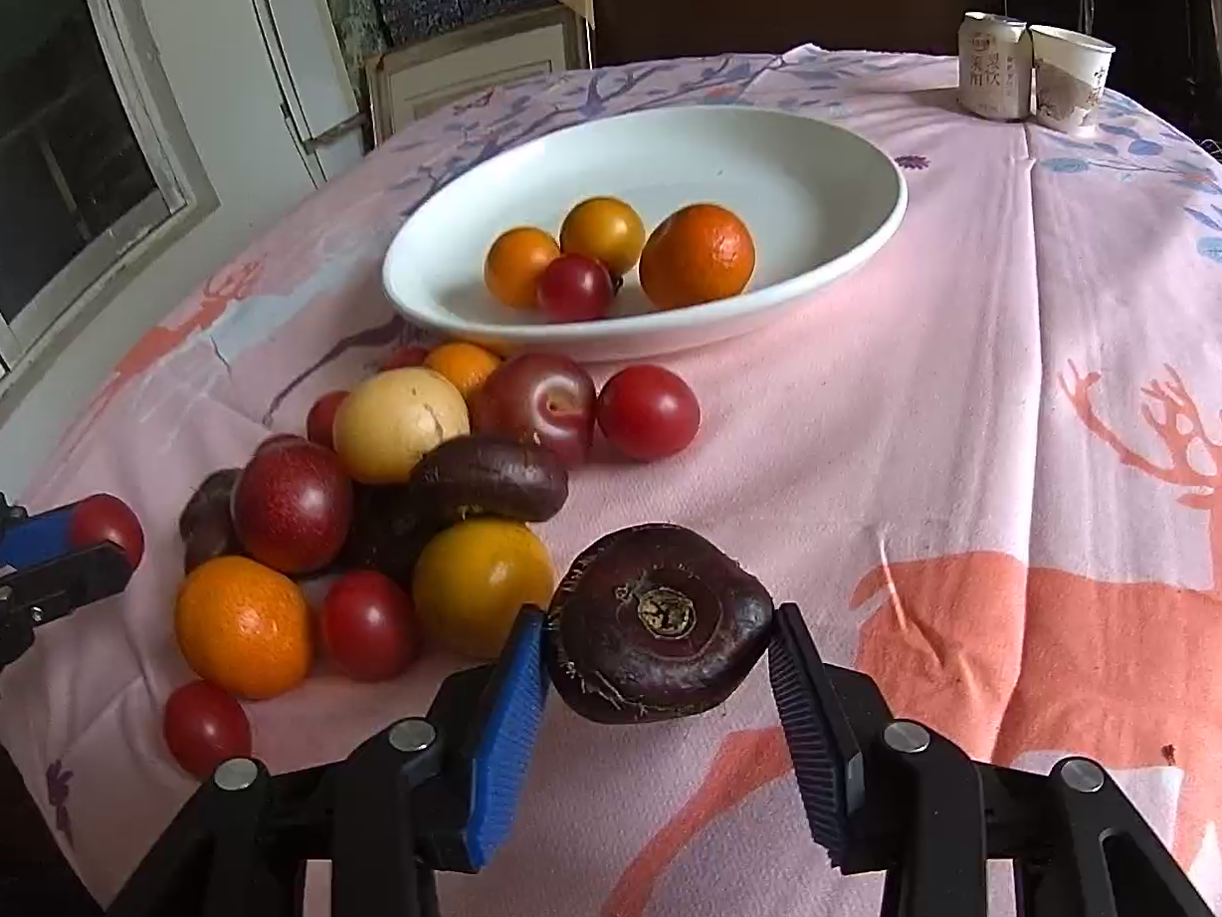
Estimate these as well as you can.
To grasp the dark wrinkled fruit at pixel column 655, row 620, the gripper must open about 39 millimetres.
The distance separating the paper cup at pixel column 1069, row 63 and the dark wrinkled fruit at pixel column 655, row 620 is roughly 505 millimetres.
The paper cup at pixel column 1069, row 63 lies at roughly 316 millimetres from the camera.
